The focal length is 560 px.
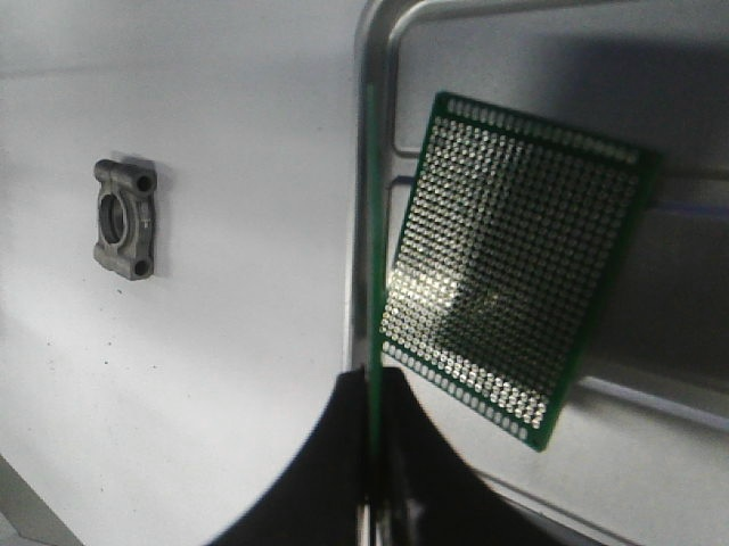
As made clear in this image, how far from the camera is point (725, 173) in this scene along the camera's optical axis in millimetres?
114

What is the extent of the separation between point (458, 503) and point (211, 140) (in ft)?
0.633

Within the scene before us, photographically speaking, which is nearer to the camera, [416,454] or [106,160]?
[416,454]

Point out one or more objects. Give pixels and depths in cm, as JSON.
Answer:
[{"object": "tray", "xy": [381, 138], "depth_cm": 16.8}]

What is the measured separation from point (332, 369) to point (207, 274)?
7.8cm

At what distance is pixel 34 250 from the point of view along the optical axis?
37.2 cm

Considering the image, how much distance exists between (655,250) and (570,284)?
0.066 ft

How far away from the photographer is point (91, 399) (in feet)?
1.127

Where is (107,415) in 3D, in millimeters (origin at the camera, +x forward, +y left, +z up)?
(330, 148, -91)

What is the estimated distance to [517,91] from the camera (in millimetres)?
140

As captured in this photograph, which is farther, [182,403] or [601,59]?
[182,403]

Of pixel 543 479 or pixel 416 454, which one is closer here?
pixel 416 454

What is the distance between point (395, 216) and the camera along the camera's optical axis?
0.558 ft

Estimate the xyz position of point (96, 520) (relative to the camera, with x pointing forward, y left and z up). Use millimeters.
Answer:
(363, 170, -167)

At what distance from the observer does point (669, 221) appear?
0.122 m

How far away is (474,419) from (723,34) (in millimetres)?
110

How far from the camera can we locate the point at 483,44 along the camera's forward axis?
0.474 ft

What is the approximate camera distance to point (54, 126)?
0.326 meters
